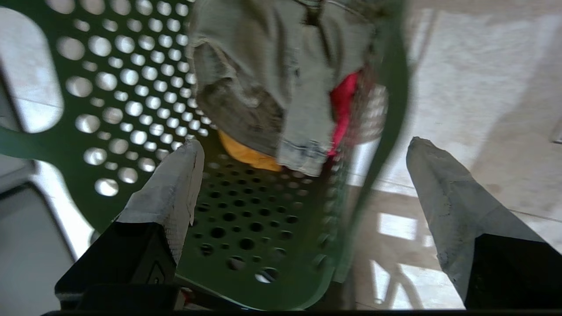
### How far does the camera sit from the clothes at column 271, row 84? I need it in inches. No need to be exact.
Close to 14 inches.

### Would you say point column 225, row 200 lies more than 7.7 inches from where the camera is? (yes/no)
yes

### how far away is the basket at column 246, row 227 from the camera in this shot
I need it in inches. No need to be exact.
The basket at column 246, row 227 sits about 14 inches away.

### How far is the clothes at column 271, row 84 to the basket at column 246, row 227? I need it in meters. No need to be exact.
About 0.19 meters.

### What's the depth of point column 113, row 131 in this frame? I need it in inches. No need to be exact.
Maybe 13 inches.

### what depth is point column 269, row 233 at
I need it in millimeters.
Looks like 362 millimeters.

